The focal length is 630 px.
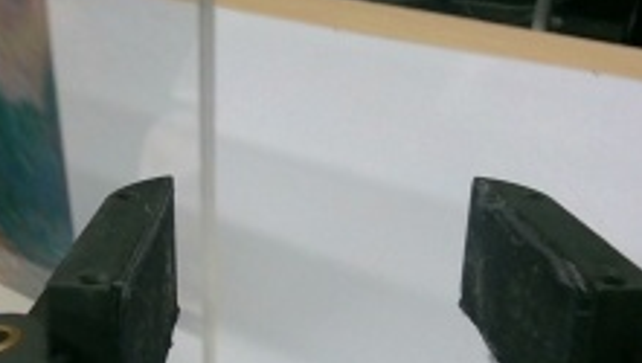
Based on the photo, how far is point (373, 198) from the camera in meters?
0.366

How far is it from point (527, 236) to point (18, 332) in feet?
0.214

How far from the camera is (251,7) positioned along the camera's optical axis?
0.616 metres

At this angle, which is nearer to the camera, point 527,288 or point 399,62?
point 527,288

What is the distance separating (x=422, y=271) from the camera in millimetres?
322

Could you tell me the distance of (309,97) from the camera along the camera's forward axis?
45.1 cm

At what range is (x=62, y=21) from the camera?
0.153m

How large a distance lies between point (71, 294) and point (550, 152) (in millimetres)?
364

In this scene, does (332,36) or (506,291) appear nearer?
(506,291)

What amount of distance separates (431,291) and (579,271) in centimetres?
24.0

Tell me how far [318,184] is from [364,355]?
0.402ft

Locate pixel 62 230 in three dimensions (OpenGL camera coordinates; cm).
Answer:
(-7.9, -1.5, -18.6)

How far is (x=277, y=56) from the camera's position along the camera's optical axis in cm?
49.7

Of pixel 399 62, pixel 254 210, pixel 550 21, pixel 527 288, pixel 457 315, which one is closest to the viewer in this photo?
pixel 527 288

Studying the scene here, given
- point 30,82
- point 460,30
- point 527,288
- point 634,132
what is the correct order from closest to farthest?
point 527,288
point 30,82
point 634,132
point 460,30

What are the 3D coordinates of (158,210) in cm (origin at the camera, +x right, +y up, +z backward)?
(-2.4, -0.4, -9.1)

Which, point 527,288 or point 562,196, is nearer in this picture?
point 527,288

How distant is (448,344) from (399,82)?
22.5 cm

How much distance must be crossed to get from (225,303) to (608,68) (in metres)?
0.362

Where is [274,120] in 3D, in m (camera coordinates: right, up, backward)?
(-0.032, 0.041, -0.429)

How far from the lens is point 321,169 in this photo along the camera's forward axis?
1.269ft

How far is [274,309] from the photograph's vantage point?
30.4 centimetres

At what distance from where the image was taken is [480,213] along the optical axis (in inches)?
3.94
